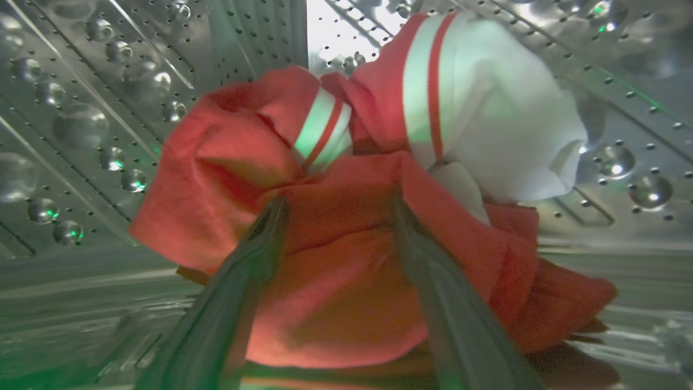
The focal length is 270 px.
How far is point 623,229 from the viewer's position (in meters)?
0.21

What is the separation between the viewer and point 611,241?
0.22 metres

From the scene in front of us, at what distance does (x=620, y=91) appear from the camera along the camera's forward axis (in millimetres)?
202

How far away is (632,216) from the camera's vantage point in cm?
20.6

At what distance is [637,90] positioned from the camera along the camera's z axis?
195 mm

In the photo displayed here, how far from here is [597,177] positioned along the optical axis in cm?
21.8

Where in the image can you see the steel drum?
(82, 108)

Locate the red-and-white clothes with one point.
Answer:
(335,270)
